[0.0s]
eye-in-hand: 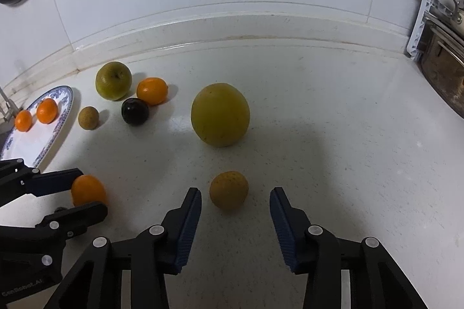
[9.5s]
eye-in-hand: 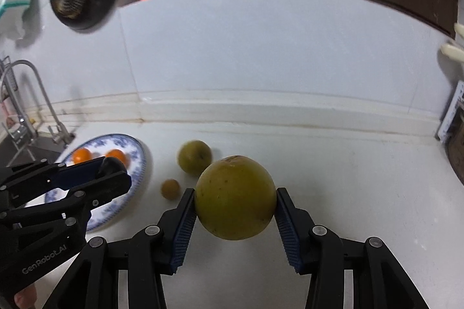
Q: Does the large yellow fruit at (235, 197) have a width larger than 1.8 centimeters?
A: yes
